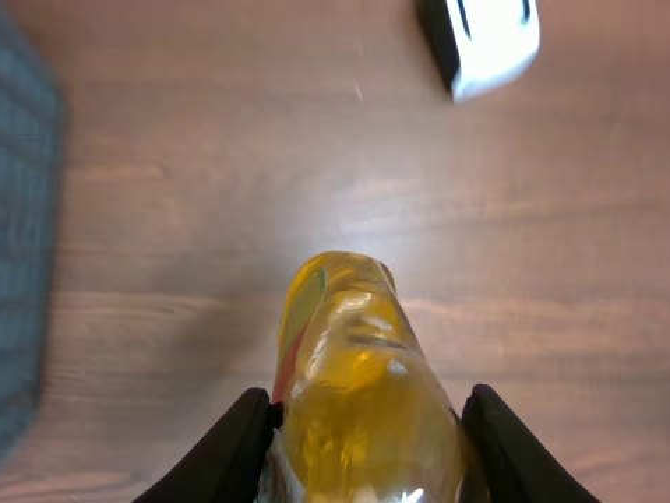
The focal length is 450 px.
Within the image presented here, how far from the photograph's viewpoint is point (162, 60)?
1.467 feet

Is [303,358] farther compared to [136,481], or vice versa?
[136,481]

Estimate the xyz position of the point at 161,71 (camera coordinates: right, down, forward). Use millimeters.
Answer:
(-168, -174, 446)

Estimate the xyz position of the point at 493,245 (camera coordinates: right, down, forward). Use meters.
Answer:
(0.170, -0.007, 0.477)

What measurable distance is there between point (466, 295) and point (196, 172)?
30.0cm

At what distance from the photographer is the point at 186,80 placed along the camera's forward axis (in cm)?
44.9

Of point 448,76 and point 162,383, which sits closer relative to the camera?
point 162,383

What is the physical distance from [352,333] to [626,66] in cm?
57.4

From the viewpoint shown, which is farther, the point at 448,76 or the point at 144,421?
the point at 448,76

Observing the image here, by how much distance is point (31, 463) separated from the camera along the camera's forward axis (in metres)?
0.41

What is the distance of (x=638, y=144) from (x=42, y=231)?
24.57 inches

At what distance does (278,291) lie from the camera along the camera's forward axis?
1.467 ft

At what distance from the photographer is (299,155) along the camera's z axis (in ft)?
1.50

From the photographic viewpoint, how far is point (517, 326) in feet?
1.56

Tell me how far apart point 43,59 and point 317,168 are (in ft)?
0.90

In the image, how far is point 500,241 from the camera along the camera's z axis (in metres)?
0.48

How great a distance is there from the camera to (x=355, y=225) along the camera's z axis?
1.511ft
